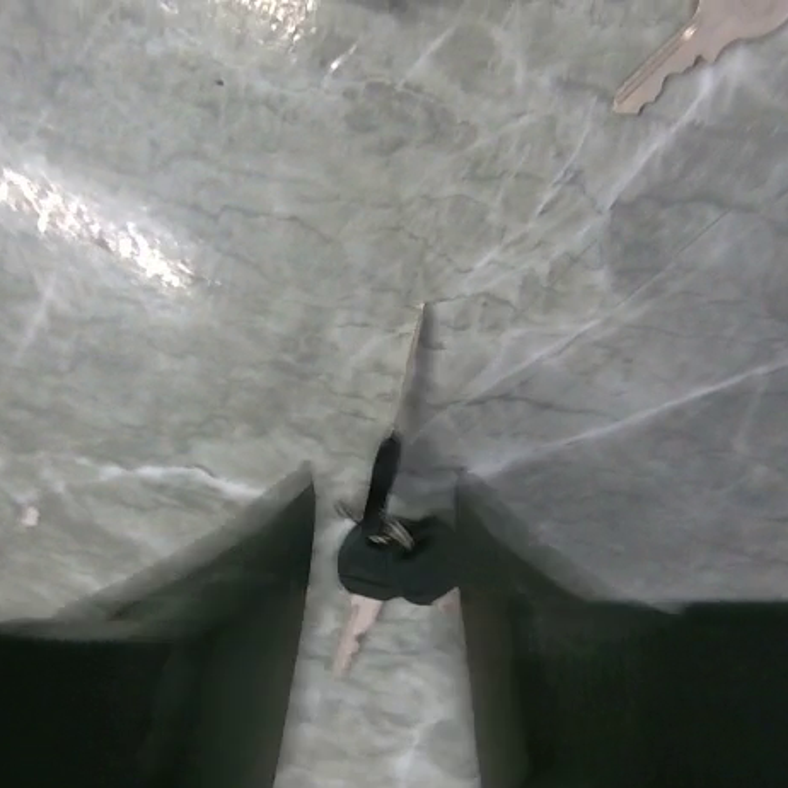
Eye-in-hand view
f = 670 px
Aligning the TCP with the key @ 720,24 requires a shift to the right.
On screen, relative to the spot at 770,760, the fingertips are higher.
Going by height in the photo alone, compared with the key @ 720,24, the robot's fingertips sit lower.
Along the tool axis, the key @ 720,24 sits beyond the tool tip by 5.8 cm.
